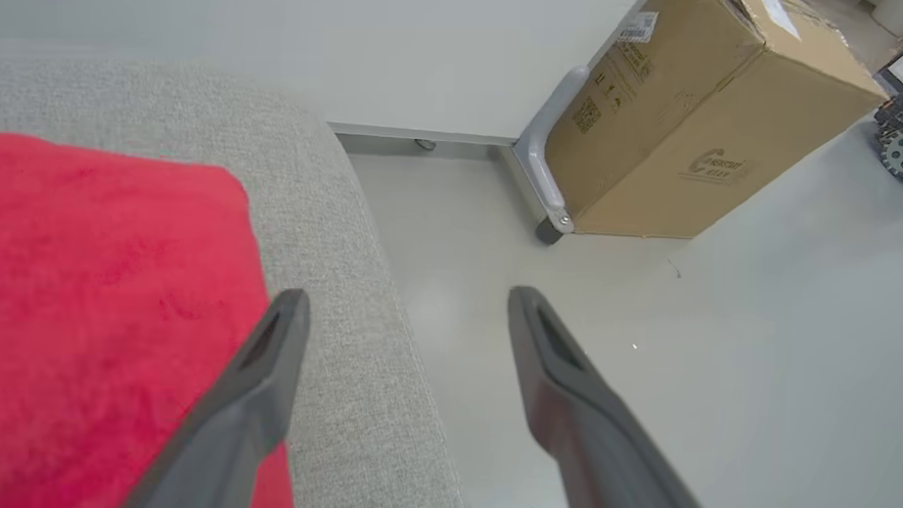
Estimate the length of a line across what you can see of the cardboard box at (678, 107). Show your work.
Physical size ≈ 47.2 cm
Opposite edges: (564, 194), (810, 8)
Size in the image = √((810 − 564)² + (194 − 8)²) = 308 px
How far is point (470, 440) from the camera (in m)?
0.60
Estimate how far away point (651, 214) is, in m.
0.88
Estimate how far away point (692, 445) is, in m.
0.70
